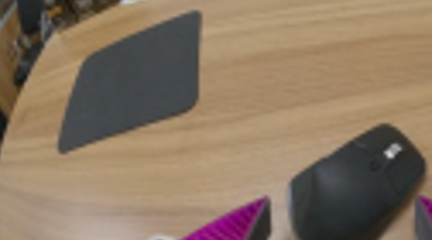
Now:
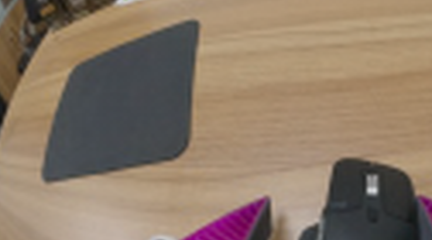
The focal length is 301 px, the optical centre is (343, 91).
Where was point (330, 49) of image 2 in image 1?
[310, 25]
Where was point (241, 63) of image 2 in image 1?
[238, 39]
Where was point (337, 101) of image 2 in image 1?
[316, 60]
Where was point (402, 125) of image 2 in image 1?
[367, 74]
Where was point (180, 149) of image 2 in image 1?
[190, 104]
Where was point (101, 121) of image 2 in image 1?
[117, 94]
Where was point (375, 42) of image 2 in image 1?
[345, 18]
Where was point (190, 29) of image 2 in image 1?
[193, 17]
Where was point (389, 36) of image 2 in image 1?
[357, 13]
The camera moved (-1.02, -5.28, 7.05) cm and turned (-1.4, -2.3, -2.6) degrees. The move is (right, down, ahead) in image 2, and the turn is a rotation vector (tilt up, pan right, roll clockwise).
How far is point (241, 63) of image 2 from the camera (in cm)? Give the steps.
In image 1: (238, 39)
Lens distortion: too large to triangulate
Depth by eye ≈ 30.4 cm
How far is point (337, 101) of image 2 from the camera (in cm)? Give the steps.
In image 1: (316, 60)
Lens distortion: small
With the camera's turn undone = (316, 60) rotated by (1.4, 2.3, 2.6) degrees = (330, 52)
Shift in y = 52 − 101 = -49 px
Pixels from centre = 52 − 91 = -39 px
Depth = (focal length × move down − pixels from centre × move ahead) ÷ shift = (301 × (-5.28) − (-39) × 7.05) ÷ (-49) = (-1589.28 − (-274.95)) ÷ (-49) = -1314.33 ÷ (-49) = 26.8 cm
